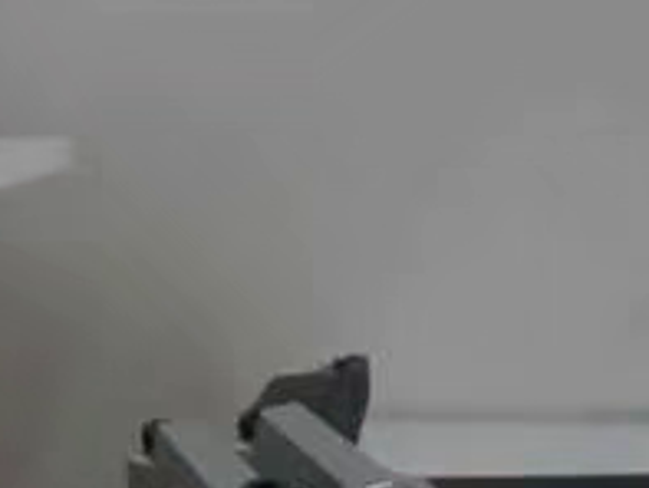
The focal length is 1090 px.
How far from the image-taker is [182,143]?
0.776m

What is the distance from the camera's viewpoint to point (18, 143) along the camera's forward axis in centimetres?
67.9

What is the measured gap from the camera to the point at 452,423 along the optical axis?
0.734 m

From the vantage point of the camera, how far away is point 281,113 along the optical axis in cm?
74.6

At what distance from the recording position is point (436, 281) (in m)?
0.735

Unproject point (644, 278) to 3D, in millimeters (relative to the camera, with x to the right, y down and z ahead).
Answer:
(207, 24, 686)

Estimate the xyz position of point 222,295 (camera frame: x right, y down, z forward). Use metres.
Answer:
(-0.067, 0.034, 0.790)

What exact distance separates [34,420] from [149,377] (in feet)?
0.326

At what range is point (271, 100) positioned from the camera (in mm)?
747

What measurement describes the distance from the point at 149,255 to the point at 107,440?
0.143m

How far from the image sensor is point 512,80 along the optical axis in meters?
0.687

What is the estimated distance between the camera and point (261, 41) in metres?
0.740

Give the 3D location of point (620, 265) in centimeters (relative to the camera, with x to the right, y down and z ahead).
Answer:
(19.3, 1.5, 69.0)

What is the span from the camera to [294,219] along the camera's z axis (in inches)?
29.92
